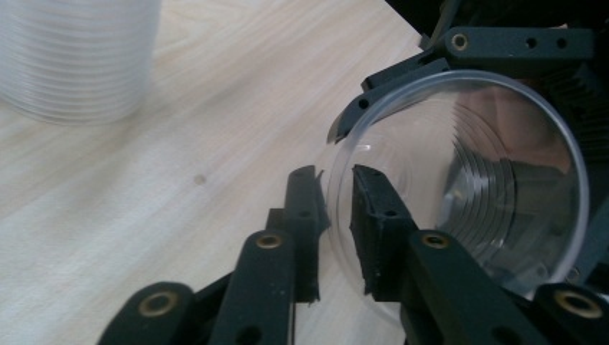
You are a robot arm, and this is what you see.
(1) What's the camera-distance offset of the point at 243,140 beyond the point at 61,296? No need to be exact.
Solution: around 3 inches
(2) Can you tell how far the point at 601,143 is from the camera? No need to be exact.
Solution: around 4 inches
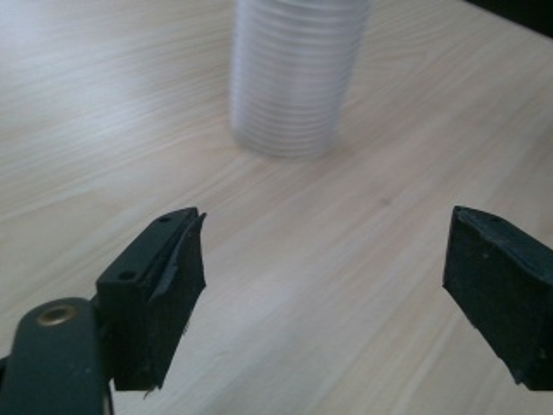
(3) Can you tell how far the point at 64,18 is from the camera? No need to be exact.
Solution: around 12 inches
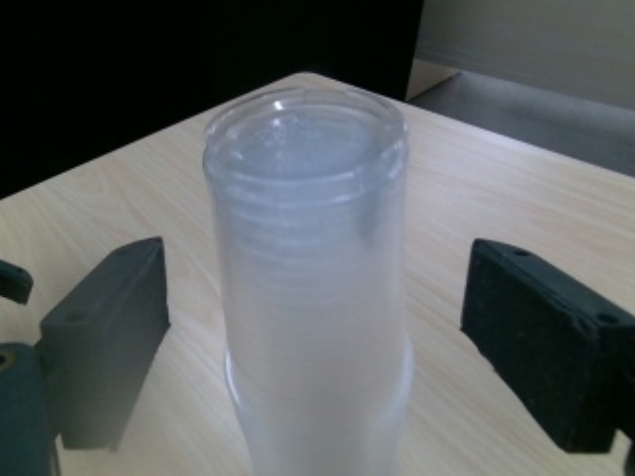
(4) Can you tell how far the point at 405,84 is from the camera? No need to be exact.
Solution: around 57 inches
